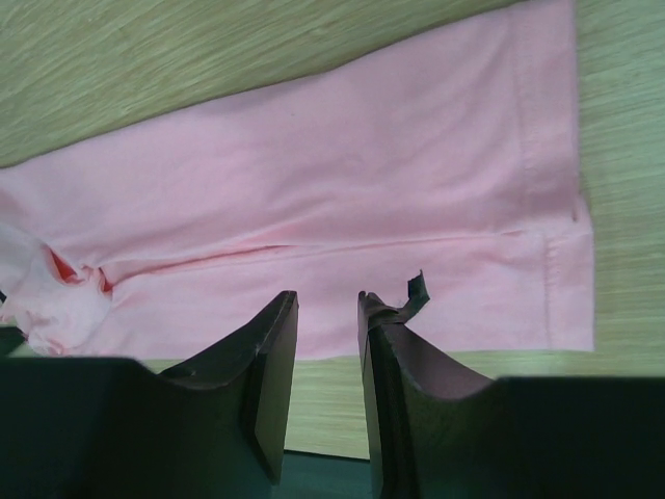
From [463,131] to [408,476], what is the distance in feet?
0.60

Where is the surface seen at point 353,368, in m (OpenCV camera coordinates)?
(0.017, 0.100, 0.342)

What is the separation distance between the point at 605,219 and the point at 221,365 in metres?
0.21

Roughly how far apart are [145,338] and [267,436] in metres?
0.39

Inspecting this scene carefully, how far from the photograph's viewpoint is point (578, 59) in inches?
7.04

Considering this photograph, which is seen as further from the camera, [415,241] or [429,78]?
[415,241]

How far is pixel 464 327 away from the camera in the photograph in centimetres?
27.8

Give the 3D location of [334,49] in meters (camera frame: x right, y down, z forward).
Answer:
(0.000, -0.104, 0.212)

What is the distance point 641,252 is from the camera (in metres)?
0.21

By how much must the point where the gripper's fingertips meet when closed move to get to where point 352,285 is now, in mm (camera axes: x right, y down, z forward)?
(16, 8, 142)

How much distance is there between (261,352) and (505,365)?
24.9 cm

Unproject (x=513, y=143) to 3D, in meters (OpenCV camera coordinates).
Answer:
(0.091, -0.053, 0.205)

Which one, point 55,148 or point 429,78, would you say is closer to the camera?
point 429,78

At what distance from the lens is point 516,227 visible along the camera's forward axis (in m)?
0.23

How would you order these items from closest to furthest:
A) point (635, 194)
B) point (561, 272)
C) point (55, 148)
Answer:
point (635, 194)
point (561, 272)
point (55, 148)

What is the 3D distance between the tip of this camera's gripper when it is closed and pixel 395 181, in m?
0.11

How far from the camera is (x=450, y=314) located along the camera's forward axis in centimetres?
27.7

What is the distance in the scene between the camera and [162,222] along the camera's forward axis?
0.32 m

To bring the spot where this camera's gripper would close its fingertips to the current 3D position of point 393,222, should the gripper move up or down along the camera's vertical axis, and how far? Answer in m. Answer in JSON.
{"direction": "up", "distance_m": 0.034}

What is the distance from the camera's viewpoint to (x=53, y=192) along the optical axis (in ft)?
1.15

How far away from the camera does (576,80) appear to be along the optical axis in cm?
18.3

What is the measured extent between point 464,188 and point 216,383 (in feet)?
0.64

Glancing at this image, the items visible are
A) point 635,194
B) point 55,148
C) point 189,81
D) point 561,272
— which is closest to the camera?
point 635,194

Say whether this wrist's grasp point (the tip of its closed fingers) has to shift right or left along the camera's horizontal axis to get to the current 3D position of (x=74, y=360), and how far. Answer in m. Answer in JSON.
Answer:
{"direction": "left", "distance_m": 0.020}

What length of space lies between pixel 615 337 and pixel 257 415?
25.3 cm

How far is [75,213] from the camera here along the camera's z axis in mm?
351
